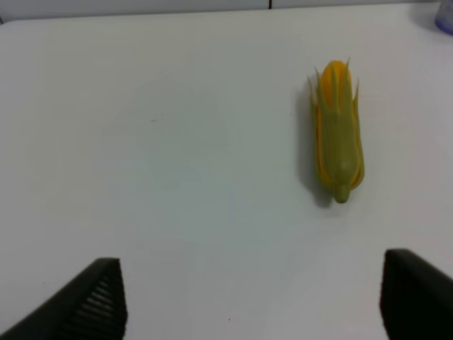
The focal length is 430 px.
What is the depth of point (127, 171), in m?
0.455
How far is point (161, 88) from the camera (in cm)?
53.9
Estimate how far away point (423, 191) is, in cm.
43.3
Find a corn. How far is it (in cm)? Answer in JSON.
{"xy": [338, 135], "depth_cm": 43.5}
